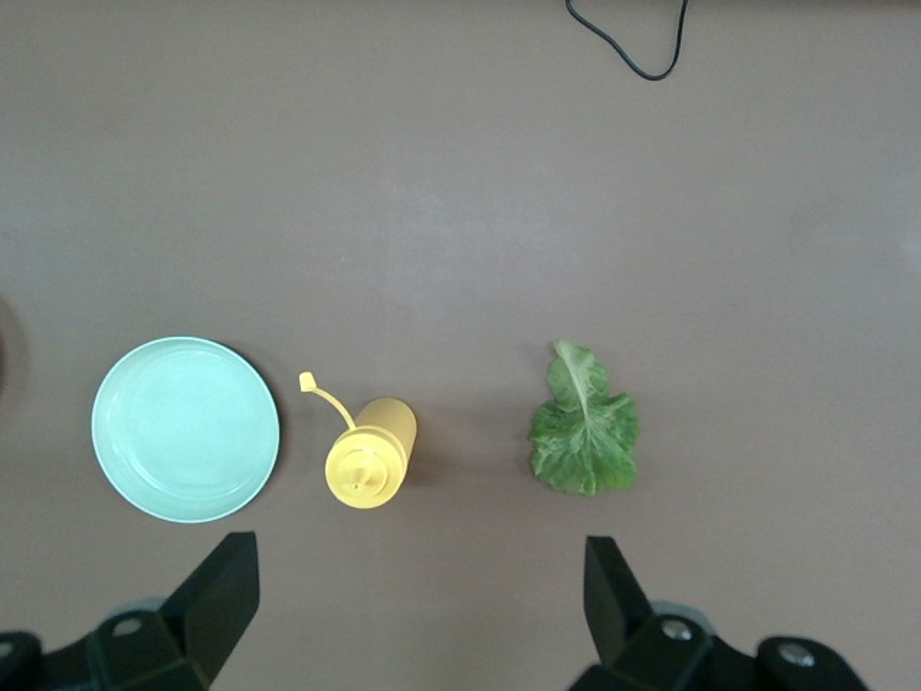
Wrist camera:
How far must I translate sideways so my jaws align with the yellow bottle at [369, 459]?
=> left: 6.1 cm
How far do the arm's fingertips sit from the leaf at [583, 431]?
=> approx. 43.9 cm
If we only count the gripper's forward direction, how far is the yellow bottle at [369, 459] from the fingertips?
=> approx. 26.5 cm
